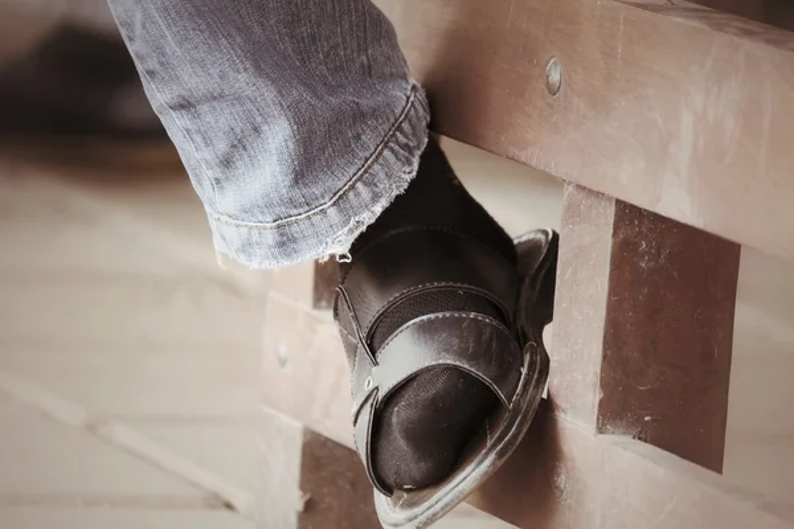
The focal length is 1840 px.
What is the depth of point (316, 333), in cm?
135.5
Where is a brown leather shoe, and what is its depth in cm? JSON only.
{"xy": [449, 347], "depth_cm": 108.5}
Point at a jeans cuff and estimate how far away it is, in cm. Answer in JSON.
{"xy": [340, 208], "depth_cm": 105.4}
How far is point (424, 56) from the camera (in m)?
1.146
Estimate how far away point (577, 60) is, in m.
1.024
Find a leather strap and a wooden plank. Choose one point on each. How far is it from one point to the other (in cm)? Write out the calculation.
Leather strap: at (430, 352), depth ≈ 108.8 cm
Wooden plank: at (645, 325), depth ≈ 105.9 cm
Gap in the image plane ≈ 12.4 cm
Depth gap = 108.8 − 105.9 = 2.9 cm
Total distance = √(gap in the image plane² + depth gap²) = √(12.4² + 2.9²) = 12.7 cm
